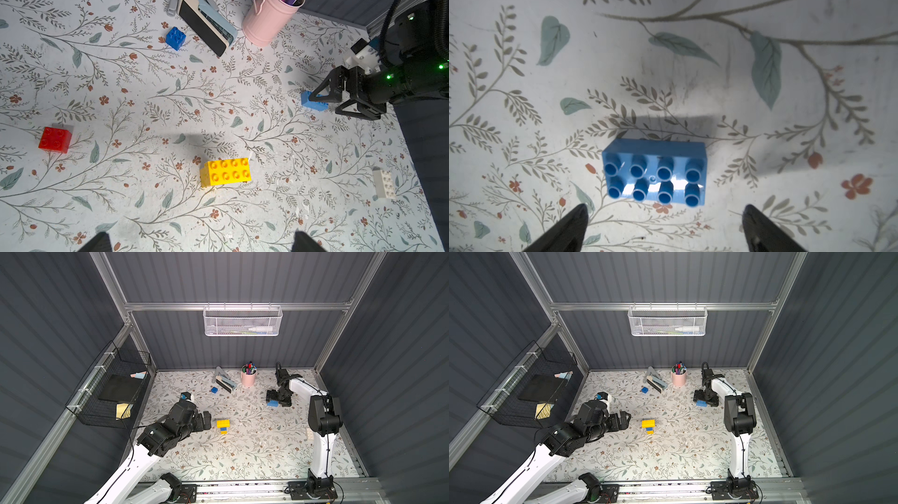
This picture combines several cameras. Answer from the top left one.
- Please say distance from gripper finger tip until the red brick at pixel <56, 140>. [inches]
- Estimated at 11.4 inches.
